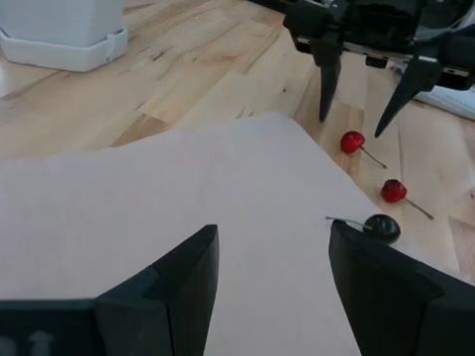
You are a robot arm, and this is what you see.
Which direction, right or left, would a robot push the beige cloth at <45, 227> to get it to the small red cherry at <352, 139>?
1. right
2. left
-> 1
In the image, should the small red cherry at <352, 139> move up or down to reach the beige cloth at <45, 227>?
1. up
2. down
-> 2
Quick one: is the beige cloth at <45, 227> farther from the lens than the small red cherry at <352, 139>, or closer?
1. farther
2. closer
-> 2
